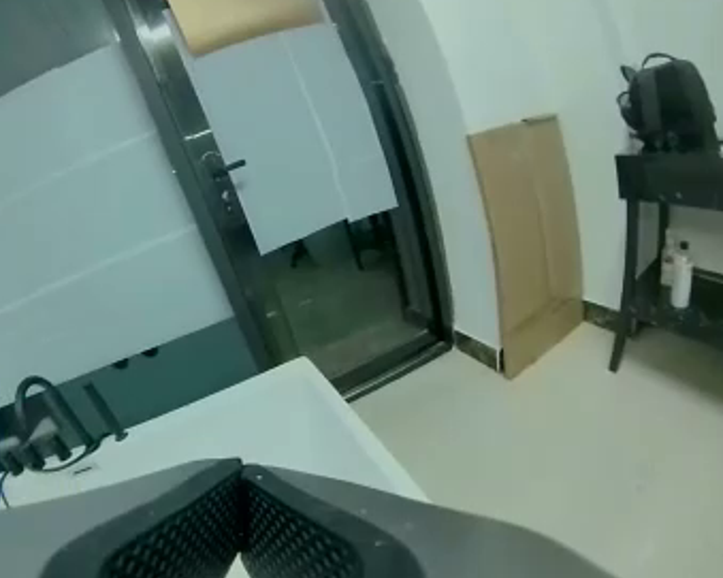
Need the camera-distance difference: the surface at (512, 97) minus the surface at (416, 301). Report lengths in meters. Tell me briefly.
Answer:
Just about -0.40 metres.
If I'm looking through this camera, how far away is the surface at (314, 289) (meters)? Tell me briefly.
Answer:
About 1.38 metres from the camera.
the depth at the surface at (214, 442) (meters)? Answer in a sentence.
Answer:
I'd say 0.76 metres.
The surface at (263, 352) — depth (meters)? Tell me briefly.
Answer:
1.30 metres.
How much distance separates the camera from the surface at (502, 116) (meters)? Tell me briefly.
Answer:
Looks like 1.23 metres.
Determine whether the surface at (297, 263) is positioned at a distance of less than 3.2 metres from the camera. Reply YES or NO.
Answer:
YES
